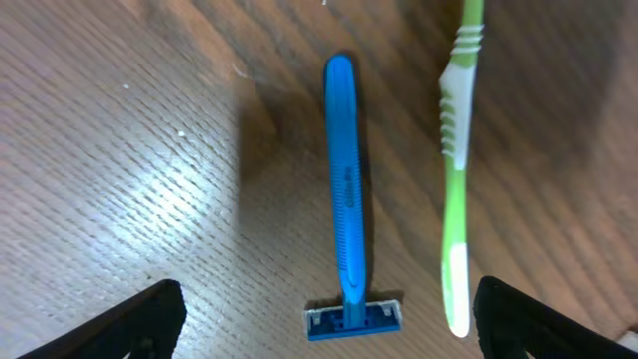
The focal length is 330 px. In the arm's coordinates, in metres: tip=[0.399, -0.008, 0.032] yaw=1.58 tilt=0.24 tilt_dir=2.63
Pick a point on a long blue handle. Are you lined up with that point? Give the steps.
Long blue handle: pixel (340, 70)
Where the gripper would land: (307, 236)
Gap right in the picture ≈ 0.010 m
Gap up in the picture ≈ 0.065 m
Picture right, in the arm's axes = (cos(yaw), sin(yaw)) = (cos(1.58), sin(1.58)) = (-0.009, 1.000)
Picture up, in the arm's axes = (-sin(yaw), cos(yaw)) = (-1.000, -0.009)
Move = gap right * picture right + gap up * picture up = 0.010 * (-0.009, 1.000) + 0.065 * (-1.000, -0.009) = (-0.065, 0.009) m
Goal = tip + move = (0.399, -0.008) + (-0.065, 0.009) = (0.334, 0.001) m
Length of the move = sqrt((-0.065)^2 + 0.009^2) = 0.066 m
Lined up (within 0.02 m)? 0.066 >= 0.02, so no
